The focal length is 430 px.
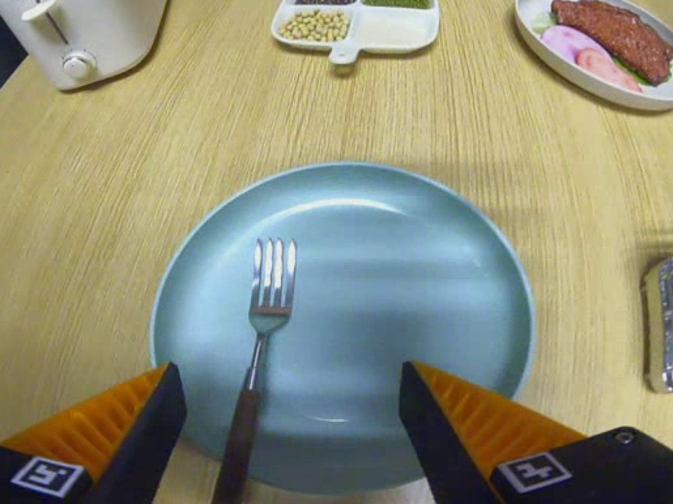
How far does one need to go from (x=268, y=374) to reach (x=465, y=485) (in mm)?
152

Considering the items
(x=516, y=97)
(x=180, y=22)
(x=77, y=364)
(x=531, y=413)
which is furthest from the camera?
(x=180, y=22)

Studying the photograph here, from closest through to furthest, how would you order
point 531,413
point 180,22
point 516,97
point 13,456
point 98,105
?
1. point 13,456
2. point 531,413
3. point 516,97
4. point 98,105
5. point 180,22

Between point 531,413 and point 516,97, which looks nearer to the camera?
point 531,413

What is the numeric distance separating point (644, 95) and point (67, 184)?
0.49 m

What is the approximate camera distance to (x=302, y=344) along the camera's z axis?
229mm

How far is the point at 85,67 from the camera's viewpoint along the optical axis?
1.047 feet

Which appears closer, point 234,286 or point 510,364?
point 510,364

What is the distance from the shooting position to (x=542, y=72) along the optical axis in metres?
0.31

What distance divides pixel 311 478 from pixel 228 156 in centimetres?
24.7

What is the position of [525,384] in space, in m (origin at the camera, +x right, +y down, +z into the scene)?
(0.105, 0.086, 0.211)

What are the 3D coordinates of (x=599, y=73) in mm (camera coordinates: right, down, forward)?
(229, -161, 283)

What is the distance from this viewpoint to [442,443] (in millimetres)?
110

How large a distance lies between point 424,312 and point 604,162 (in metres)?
0.19

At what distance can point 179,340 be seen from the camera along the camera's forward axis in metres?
0.23

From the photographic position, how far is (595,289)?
22.8 cm

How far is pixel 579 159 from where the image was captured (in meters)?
0.27

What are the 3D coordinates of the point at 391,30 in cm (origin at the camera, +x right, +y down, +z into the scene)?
(5.4, -22.1, 32.9)

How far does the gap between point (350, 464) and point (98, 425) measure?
138mm

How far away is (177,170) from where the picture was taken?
0.29 meters

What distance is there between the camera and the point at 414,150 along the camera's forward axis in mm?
283

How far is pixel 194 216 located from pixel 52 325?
13.6 cm

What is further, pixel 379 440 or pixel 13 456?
pixel 379 440
